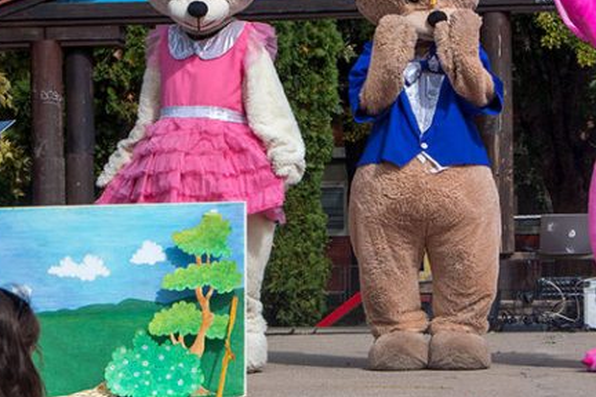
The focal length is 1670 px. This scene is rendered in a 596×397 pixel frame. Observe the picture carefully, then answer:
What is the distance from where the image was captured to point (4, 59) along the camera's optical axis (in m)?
15.3

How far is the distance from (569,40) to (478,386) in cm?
1351

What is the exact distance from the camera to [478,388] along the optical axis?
6666mm

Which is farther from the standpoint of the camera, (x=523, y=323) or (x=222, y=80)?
(x=523, y=323)

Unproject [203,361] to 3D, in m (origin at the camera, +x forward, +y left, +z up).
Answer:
(6.59, 0.37, -0.65)

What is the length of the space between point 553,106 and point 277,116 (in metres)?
15.3

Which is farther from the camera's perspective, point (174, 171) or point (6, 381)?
point (174, 171)

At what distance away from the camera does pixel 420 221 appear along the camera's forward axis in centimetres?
742

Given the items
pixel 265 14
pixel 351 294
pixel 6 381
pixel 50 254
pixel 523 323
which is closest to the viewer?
pixel 6 381

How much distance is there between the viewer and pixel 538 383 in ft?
22.4

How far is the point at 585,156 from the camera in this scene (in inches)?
902

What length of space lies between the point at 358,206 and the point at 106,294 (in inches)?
54.6

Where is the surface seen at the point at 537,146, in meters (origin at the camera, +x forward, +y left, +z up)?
(23.45, -3.35, 0.72)

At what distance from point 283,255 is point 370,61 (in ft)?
20.2

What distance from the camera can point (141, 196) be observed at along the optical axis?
7.47 m

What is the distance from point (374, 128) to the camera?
25.2ft

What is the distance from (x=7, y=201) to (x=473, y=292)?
853cm

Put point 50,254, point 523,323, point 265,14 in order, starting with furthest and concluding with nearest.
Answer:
point 523,323 → point 265,14 → point 50,254

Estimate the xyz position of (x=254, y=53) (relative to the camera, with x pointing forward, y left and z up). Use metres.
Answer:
(7.64, 0.20, 0.67)

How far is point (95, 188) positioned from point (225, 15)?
484 centimetres

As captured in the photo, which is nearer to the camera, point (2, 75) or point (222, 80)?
point (222, 80)

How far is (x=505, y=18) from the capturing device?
36.8 feet

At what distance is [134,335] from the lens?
6.63 metres
